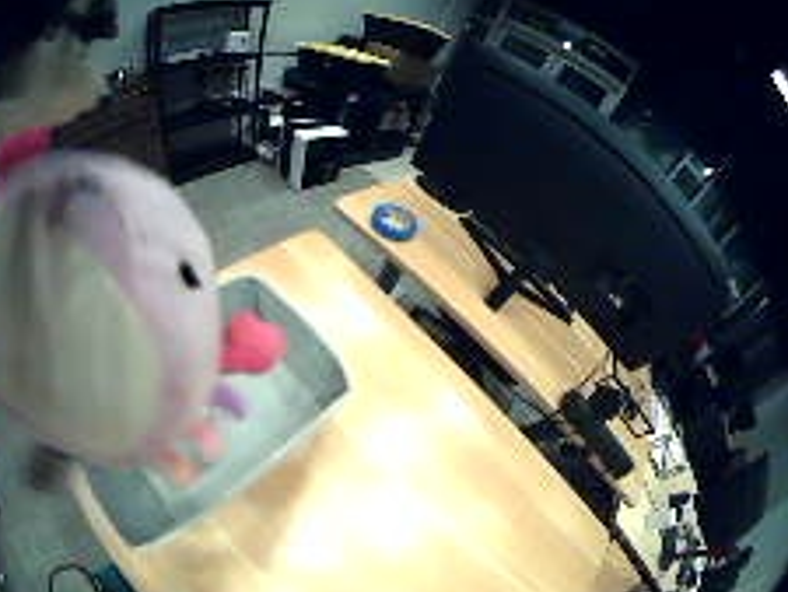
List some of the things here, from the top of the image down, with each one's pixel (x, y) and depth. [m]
- black metal shelf: [201, 113], 1.430 m
- black metal shelf: [187, 166], 1.728 m
- blue round object: [397, 222], 0.648 m
- wooden desk: [548, 355], 0.563 m
- gray plastic bin: [306, 387], 0.433 m

